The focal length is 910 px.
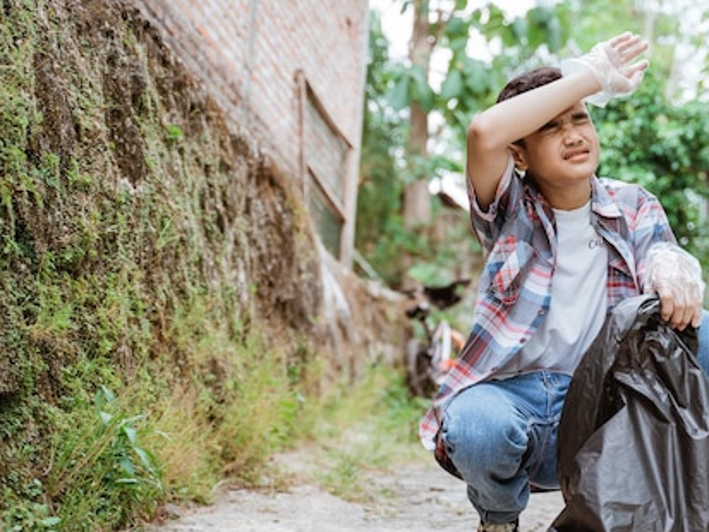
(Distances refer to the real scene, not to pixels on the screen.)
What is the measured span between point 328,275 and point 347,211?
1.74m

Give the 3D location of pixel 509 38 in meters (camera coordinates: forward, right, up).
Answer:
(12.96, 2.21, 3.25)

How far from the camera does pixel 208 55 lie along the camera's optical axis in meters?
4.99

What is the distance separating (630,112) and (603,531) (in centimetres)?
860

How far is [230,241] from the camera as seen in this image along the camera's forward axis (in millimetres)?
4593

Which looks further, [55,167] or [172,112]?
[172,112]

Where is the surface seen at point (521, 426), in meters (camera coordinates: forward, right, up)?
(2.32, 0.43, -0.42)

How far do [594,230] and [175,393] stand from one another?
1786 mm

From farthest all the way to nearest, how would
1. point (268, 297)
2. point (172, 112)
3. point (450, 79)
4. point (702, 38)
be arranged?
point (702, 38), point (450, 79), point (268, 297), point (172, 112)

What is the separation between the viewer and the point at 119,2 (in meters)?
3.62

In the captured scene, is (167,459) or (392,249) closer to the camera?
(167,459)

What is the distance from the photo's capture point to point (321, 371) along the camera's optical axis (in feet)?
19.5

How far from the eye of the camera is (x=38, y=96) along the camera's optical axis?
9.17 ft

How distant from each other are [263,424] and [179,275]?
2.73 ft

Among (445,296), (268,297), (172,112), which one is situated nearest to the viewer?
(172,112)

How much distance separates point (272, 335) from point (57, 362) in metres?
2.62

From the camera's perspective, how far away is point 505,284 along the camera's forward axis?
2456 mm

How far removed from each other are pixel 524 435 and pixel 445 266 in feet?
37.5

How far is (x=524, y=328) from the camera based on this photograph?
243 cm

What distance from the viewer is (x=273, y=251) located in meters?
5.42

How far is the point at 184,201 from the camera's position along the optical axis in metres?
3.95

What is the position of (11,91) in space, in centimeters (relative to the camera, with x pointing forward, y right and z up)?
(257, -93, 47)

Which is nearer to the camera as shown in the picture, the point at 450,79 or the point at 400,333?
the point at 400,333
